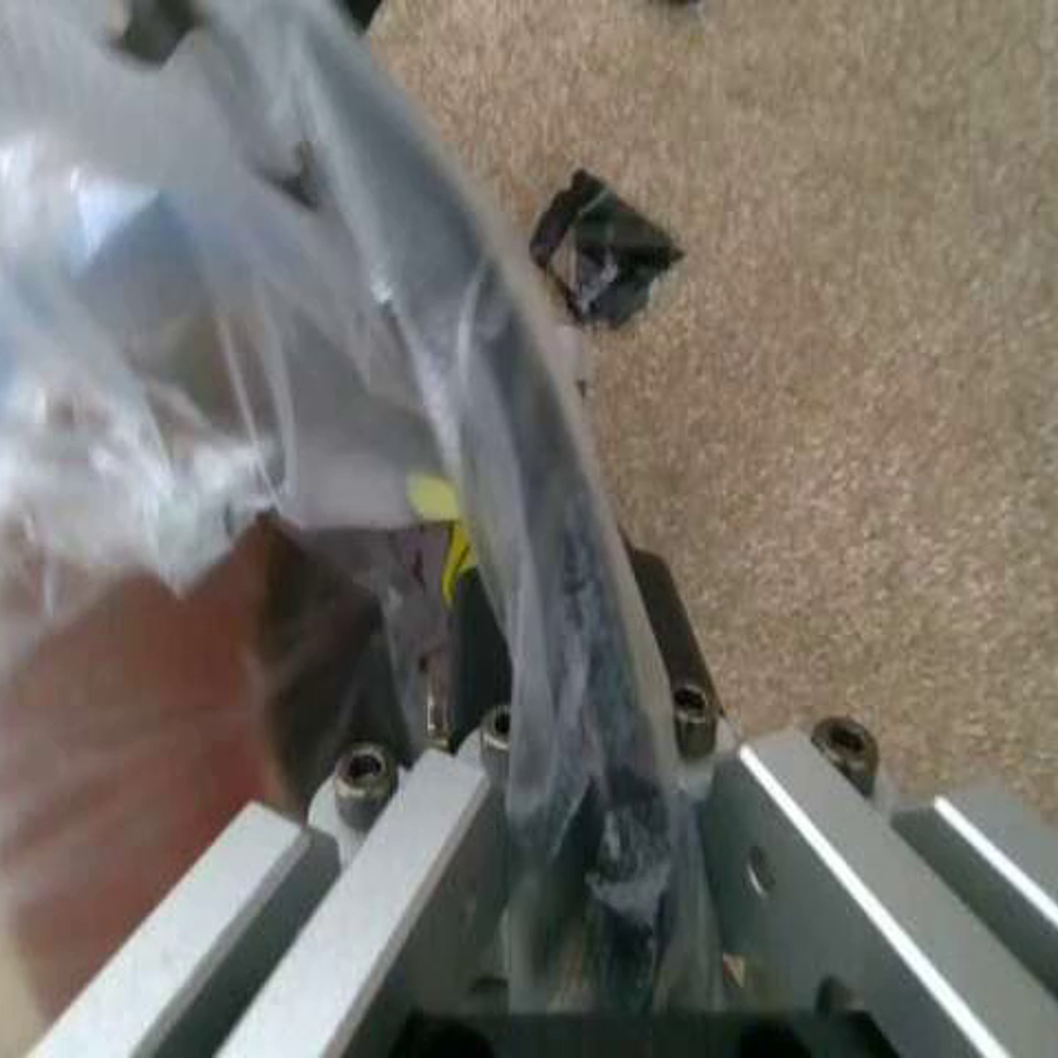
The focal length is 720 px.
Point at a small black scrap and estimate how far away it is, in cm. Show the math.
Location: (607, 243)
Edge pixels: (540, 214), (649, 297)
Size in the image = √((649 - 540)² + (297 - 214)²) = 137 px
True size ≈ 6.3 cm
Distance = focal length · true size / size in the image = 720 · 6.3 / 137 = 33.1 cm
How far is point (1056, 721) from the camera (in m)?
0.247
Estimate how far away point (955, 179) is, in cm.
26.9
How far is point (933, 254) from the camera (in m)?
0.273
